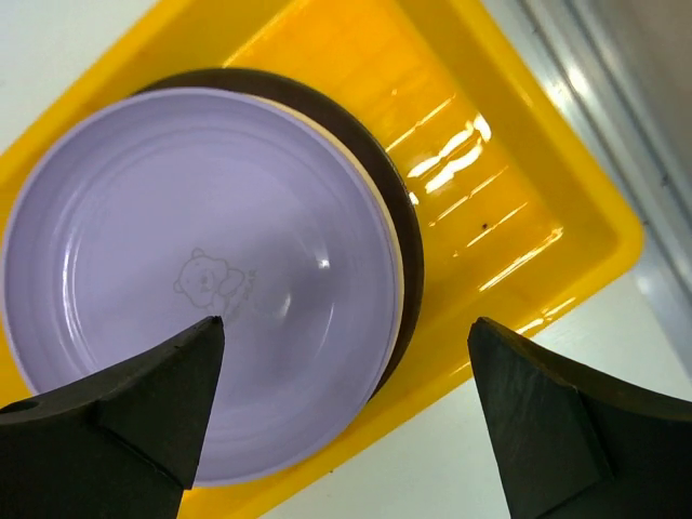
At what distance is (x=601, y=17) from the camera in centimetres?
25.0

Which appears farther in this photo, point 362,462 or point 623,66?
point 362,462

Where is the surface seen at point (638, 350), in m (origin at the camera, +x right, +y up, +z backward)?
(0.182, -0.055, -0.270)

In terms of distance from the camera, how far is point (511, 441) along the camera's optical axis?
0.366 ft

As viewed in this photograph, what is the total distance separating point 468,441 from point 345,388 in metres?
0.12

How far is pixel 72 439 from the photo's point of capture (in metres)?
0.07

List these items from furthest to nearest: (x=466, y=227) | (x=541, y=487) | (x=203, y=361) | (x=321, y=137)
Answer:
1. (x=466, y=227)
2. (x=321, y=137)
3. (x=203, y=361)
4. (x=541, y=487)

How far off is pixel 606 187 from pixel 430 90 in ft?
0.38

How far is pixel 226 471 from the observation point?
215 mm

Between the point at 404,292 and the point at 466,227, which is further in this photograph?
the point at 466,227

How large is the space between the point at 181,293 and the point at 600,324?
0.26 m

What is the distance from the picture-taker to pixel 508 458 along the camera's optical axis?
4.48 inches

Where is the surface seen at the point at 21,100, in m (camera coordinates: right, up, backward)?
(-0.221, 0.109, -0.279)

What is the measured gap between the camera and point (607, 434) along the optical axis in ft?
0.23

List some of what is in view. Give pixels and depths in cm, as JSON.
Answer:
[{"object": "dark-rimmed plate", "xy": [401, 216], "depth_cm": 22.4}]

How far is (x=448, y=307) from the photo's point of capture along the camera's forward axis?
273mm

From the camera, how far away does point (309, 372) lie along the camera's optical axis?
0.22m

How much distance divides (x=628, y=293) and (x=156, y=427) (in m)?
0.28
